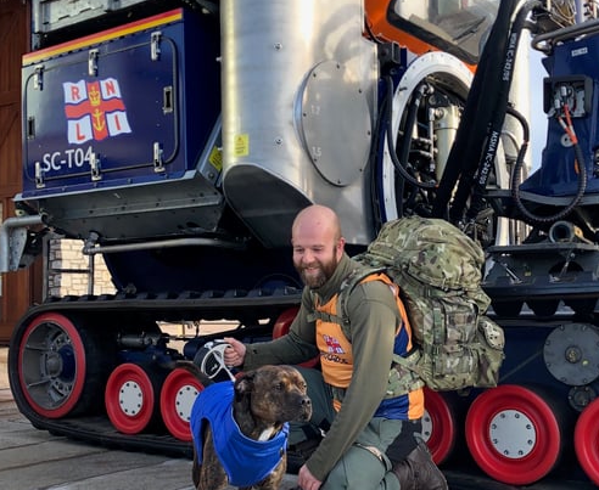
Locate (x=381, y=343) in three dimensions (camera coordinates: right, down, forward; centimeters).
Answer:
(31, 38, 315)

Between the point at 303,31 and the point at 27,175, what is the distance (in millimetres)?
2263

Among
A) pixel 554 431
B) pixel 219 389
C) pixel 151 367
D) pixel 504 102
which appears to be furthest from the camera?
pixel 151 367

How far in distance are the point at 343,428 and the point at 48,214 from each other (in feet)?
10.2

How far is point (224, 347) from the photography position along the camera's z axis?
141 inches

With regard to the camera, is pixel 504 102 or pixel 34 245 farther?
pixel 34 245

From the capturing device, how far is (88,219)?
5295mm

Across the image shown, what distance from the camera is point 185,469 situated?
449 cm

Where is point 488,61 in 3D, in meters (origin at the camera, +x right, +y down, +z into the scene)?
(0.98, -0.95, 4.32)

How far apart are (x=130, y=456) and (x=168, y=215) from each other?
1446 mm

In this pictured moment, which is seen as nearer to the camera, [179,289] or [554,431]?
[554,431]

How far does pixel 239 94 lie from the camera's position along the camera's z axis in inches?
168

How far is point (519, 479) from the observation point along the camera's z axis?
3665mm

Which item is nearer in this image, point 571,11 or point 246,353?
point 246,353

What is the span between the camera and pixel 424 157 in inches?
203

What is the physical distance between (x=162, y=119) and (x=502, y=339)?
2.28 m

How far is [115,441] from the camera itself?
16.5ft

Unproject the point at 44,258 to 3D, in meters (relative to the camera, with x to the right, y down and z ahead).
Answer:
(-3.71, 0.20, 12.08)

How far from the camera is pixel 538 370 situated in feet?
12.9

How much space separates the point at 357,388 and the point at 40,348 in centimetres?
329

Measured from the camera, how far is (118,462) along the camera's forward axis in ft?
15.5

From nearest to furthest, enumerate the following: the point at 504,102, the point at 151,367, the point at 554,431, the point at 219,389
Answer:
the point at 219,389 → the point at 554,431 → the point at 504,102 → the point at 151,367

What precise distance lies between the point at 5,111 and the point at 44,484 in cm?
1107
